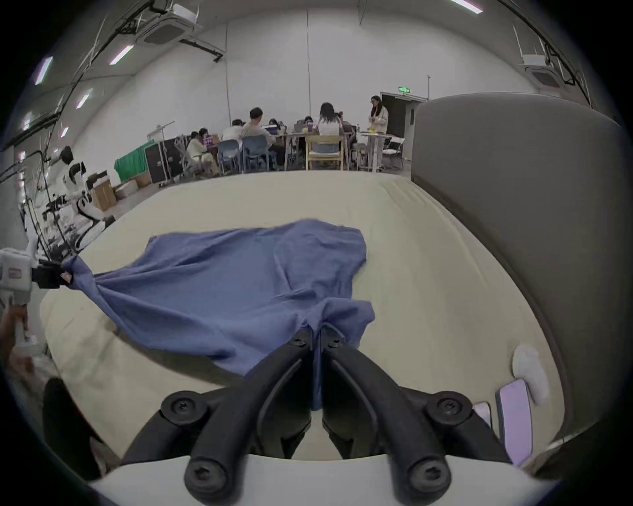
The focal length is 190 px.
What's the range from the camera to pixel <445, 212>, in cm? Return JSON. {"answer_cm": 62.8}
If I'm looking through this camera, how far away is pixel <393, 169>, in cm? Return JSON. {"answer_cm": 388.3}
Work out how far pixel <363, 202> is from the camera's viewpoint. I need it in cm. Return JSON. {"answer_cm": 68.8}
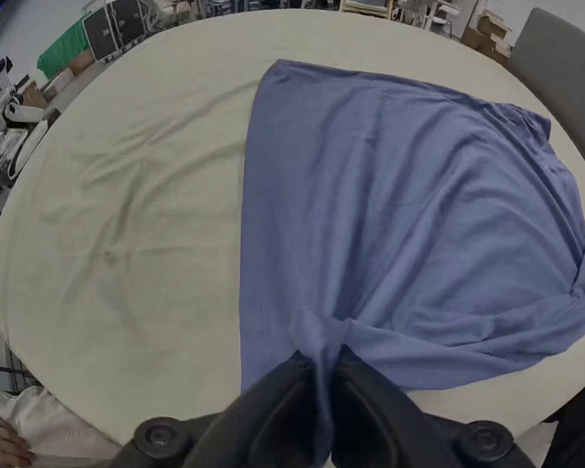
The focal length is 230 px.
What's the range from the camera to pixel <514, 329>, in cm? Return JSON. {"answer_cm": 13.5}
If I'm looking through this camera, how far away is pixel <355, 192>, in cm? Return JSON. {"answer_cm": 20.2}
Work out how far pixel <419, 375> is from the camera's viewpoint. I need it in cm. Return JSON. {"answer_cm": 14.1}
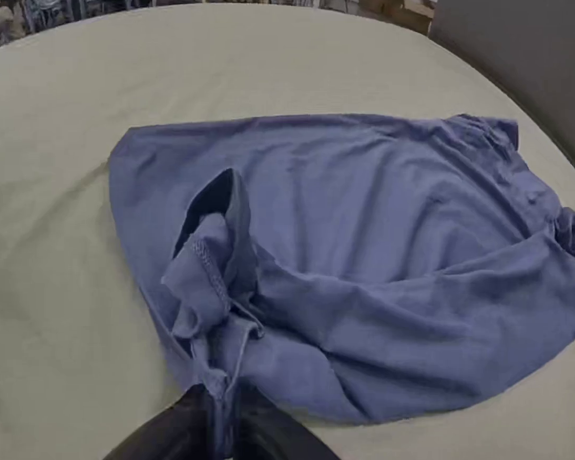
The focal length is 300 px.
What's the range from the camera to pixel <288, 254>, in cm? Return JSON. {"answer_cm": 23.7}
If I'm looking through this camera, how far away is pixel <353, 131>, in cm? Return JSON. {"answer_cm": 38.2}
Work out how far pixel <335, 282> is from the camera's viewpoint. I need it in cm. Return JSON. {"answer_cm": 20.2}
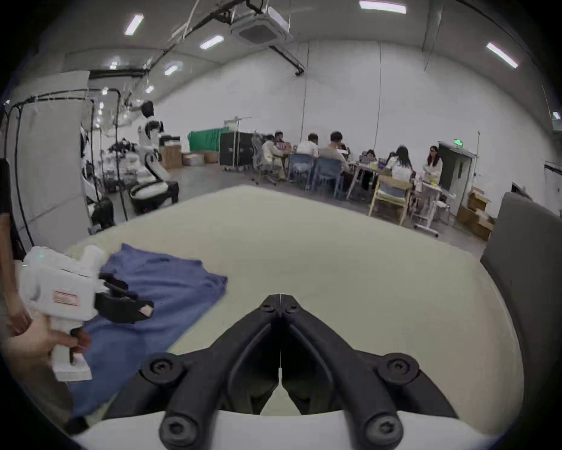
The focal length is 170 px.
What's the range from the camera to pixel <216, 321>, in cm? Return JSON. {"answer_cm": 32.8}
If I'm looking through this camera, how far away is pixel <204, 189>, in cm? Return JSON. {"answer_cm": 326.9}
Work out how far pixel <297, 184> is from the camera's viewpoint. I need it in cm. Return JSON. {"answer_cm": 412.8}
